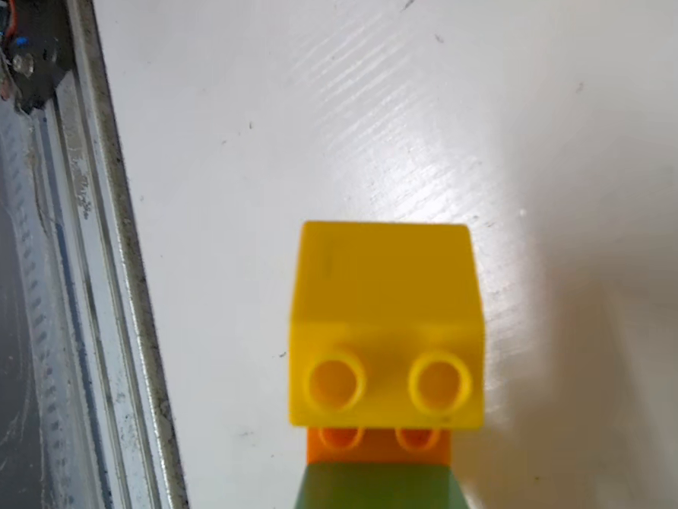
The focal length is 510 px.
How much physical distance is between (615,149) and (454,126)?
0.148 feet

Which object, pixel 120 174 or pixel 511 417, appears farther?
pixel 120 174

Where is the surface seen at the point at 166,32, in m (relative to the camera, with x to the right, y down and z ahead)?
(-0.079, -0.094, 0.246)

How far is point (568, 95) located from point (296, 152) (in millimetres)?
96

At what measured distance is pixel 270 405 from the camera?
0.20 metres

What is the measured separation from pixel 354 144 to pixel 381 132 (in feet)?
0.04

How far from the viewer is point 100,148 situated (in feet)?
0.93

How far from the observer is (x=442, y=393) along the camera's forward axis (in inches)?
3.20

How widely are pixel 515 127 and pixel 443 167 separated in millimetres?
23

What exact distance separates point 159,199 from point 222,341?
0.07 meters

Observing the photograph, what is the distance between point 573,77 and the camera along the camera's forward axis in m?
0.13

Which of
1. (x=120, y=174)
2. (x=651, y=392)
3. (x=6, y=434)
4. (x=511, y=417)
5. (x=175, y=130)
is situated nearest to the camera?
(x=651, y=392)

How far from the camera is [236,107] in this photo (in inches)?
8.44

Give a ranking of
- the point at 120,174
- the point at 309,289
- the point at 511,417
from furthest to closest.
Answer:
1. the point at 120,174
2. the point at 511,417
3. the point at 309,289

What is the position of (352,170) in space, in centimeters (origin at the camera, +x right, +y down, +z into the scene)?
(0.5, -2.6, 17.6)

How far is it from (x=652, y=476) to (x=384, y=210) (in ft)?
0.33

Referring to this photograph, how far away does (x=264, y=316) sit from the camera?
20.2 cm

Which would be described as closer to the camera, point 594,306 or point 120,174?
point 594,306

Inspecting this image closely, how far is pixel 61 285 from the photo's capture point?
0.31 metres

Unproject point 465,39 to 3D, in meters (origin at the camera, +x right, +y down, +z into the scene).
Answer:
(0.037, -0.058, 0.151)

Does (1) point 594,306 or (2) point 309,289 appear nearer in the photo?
(2) point 309,289

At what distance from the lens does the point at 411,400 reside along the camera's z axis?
0.08 m

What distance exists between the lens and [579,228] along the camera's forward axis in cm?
13.0
